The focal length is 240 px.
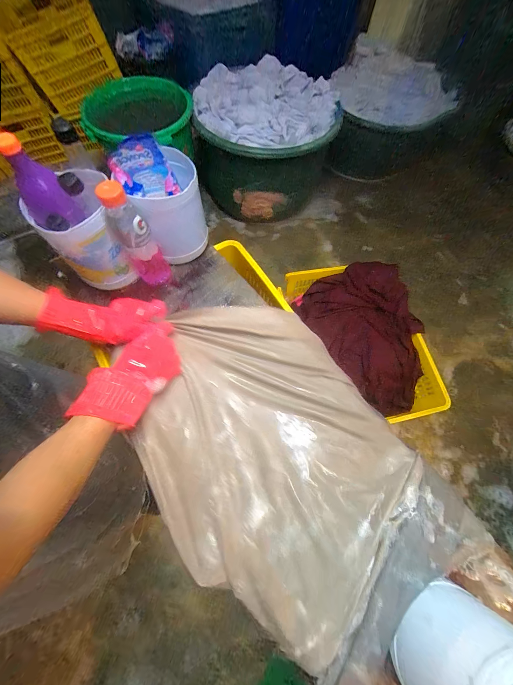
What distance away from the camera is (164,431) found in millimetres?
446

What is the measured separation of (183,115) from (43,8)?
0.77 m

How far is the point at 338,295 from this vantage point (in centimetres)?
98.2

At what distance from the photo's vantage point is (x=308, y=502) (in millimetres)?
397

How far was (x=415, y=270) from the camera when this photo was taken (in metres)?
1.39

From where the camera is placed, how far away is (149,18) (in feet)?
4.82

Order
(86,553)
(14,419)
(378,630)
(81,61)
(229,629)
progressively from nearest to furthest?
(378,630), (14,419), (86,553), (229,629), (81,61)

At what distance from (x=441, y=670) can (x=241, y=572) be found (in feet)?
0.83

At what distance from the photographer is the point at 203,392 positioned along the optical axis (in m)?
0.47

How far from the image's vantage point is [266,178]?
3.860 feet

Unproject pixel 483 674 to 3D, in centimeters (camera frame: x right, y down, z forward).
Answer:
(21.9, 32.1, 22.7)

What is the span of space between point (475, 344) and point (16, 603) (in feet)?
5.95

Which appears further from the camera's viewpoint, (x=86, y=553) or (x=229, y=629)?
(x=229, y=629)

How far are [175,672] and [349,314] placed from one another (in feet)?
4.32

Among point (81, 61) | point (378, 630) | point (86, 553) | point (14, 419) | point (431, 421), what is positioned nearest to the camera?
point (378, 630)

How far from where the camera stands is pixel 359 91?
1410 mm

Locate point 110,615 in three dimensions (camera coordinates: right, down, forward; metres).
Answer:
(-0.482, 0.902, 0.795)

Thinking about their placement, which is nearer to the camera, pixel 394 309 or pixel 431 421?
pixel 394 309

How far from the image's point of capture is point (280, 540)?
14.81 inches

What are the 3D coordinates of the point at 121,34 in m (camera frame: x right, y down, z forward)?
(-0.822, -1.876, 1.501)

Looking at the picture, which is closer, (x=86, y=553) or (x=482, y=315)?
(x=86, y=553)

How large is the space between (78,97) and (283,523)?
6.565 feet

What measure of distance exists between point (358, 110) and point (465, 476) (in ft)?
6.61
